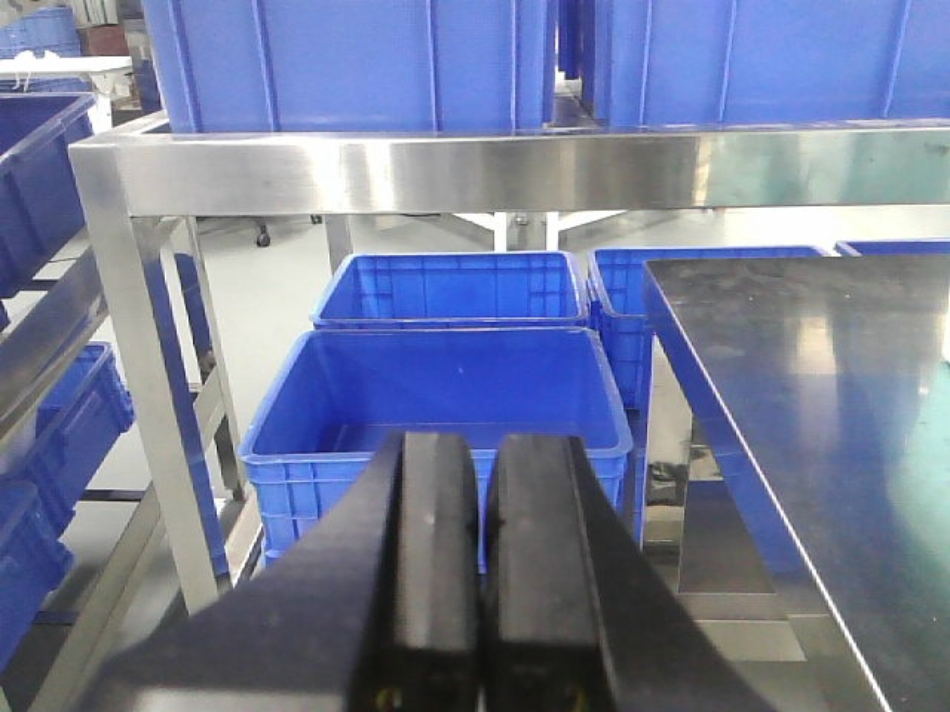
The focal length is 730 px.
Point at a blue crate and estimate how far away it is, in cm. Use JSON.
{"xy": [480, 288], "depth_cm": 134.4}
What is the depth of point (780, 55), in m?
0.587
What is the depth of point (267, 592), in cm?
7.4
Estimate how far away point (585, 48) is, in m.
0.692
